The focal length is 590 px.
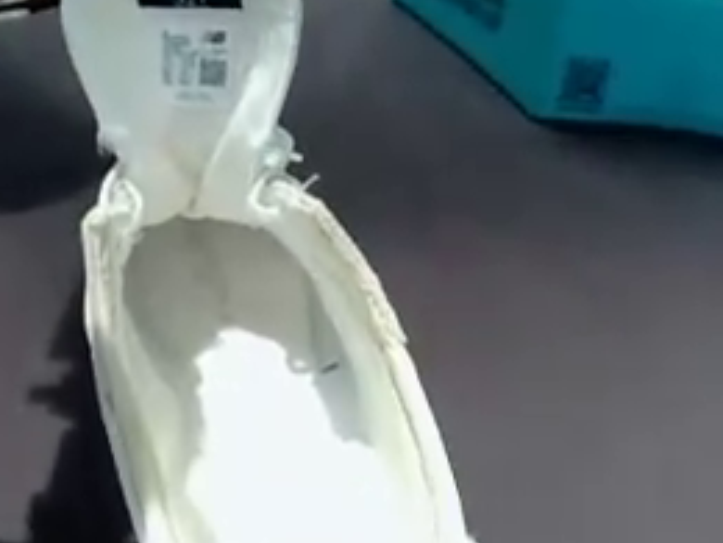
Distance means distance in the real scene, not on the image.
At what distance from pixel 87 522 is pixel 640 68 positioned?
49.7 cm

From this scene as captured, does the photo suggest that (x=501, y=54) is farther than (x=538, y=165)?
Yes

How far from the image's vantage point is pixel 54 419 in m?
0.22

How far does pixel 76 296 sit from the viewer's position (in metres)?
0.28

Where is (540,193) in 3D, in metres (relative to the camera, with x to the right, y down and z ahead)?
(0.116, -0.055, 0.371)

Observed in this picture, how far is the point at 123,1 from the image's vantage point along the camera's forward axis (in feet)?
0.52

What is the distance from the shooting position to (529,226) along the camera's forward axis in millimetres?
341

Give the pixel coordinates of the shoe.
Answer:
(273,452)

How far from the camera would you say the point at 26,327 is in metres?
0.26

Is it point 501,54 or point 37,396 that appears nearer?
point 37,396

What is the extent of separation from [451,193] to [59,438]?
0.26 metres

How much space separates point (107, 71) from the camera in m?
0.17

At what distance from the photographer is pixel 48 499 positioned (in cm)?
19.2

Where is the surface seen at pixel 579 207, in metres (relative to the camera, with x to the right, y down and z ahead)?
(0.141, -0.048, 0.365)

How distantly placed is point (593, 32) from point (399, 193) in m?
0.22

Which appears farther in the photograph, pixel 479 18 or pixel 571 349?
pixel 479 18

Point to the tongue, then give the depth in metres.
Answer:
[193,26], 0.167 metres

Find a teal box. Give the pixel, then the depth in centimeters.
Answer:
(602, 18), 39.6 centimeters

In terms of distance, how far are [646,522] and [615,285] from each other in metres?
0.14

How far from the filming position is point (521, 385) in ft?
0.82
